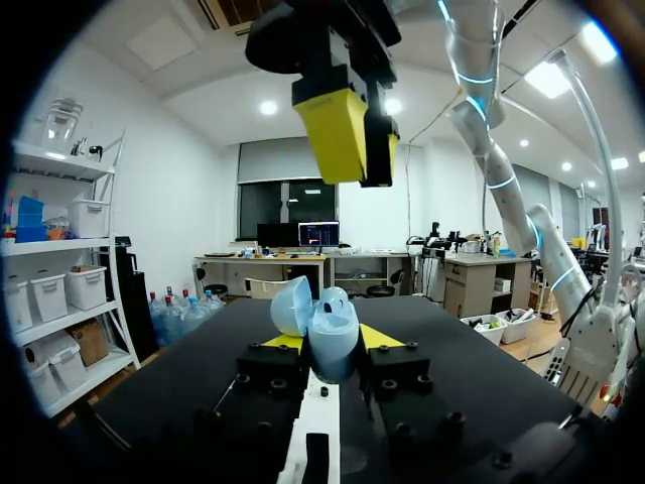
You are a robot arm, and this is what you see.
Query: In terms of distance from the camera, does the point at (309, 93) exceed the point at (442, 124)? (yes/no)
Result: No.
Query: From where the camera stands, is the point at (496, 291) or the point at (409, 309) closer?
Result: point at (409, 309)
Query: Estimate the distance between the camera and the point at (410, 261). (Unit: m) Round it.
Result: 2.7
